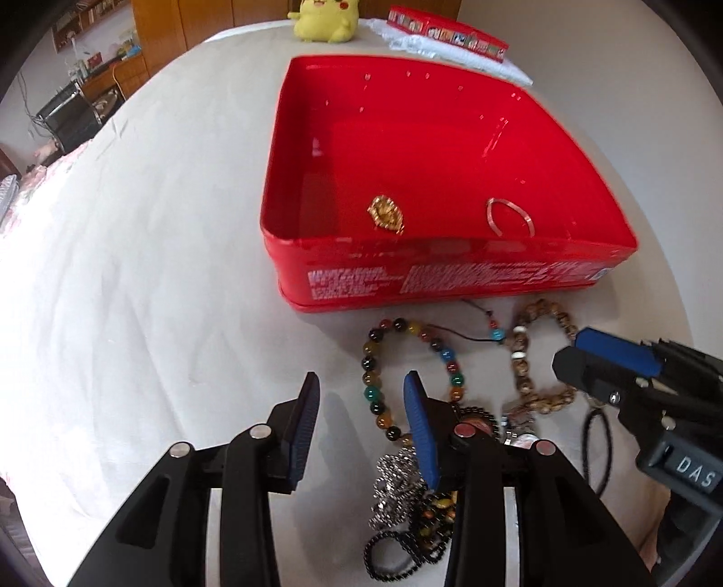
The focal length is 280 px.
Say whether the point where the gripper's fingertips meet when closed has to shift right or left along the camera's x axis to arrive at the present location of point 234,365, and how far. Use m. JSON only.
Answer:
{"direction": "left", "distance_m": 0.069}

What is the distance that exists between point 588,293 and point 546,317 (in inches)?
2.66

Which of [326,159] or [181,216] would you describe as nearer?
[181,216]

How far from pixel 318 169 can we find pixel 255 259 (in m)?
0.092

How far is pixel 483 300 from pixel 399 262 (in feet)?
0.279

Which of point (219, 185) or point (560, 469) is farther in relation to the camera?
point (219, 185)

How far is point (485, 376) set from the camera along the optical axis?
0.486 ft

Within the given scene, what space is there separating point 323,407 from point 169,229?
0.169 m

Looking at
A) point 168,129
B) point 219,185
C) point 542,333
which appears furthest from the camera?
point 168,129

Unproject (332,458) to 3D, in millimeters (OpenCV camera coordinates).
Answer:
(-15, 76, 124)

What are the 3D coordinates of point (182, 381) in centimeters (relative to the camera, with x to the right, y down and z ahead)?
(-10.1, 4.2, 12.9)

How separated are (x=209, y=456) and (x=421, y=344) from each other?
12.0 centimetres

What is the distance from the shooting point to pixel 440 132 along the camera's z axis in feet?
0.776

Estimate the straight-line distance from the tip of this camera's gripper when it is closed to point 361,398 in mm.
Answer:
14

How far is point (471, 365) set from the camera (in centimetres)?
15.0

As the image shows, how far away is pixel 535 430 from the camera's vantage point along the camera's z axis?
13.6 centimetres

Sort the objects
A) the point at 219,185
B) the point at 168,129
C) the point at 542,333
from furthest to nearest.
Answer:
the point at 168,129 > the point at 219,185 > the point at 542,333

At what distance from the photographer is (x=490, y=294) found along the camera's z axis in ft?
0.518

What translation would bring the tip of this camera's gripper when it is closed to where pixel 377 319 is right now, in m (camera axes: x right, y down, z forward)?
(0.009, -0.028, 0.025)

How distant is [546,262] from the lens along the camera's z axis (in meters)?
0.126

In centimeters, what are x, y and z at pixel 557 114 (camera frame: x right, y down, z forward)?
(41.4, -41.0, 36.6)

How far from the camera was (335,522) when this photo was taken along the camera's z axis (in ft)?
0.362

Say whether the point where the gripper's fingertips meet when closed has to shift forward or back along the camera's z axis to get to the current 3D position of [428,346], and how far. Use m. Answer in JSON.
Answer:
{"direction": "forward", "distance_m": 0.022}

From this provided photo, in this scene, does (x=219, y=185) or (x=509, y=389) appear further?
(x=219, y=185)

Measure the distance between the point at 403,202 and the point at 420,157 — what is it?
6.3 cm

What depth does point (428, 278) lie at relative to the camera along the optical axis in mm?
128

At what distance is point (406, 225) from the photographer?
0.597 feet
